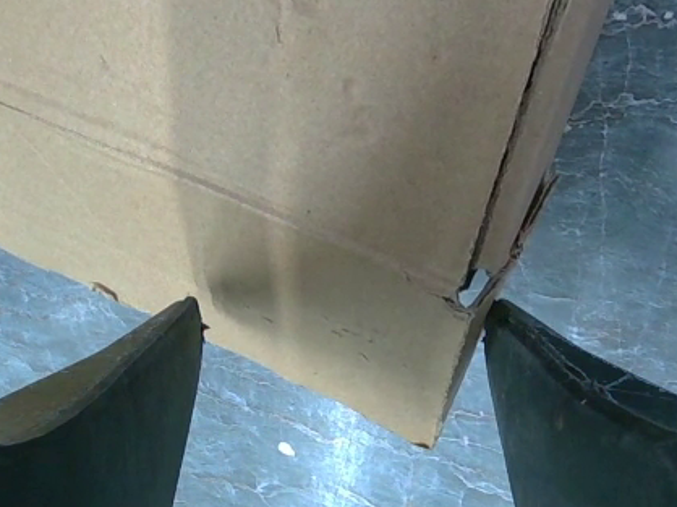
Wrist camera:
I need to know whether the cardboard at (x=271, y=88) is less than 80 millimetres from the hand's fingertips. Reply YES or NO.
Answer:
YES.
